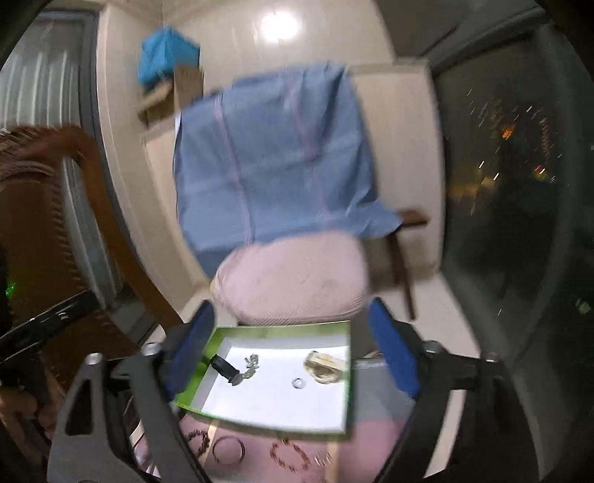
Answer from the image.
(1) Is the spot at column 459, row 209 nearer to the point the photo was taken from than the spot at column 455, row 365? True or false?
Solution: false
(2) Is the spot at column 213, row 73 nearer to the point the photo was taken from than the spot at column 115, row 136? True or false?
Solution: false
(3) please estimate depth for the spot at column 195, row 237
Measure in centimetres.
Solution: The camera is 101.1 centimetres from the spot at column 195, row 237.
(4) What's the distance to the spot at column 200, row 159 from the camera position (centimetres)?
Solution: 101.9 centimetres from the camera.
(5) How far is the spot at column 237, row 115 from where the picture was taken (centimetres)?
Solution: Somewhere near 91.3 centimetres.
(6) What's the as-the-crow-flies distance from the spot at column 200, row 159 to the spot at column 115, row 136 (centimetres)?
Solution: Just about 57.6 centimetres.
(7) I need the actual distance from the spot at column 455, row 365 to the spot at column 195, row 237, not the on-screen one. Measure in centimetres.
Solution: 108.6 centimetres
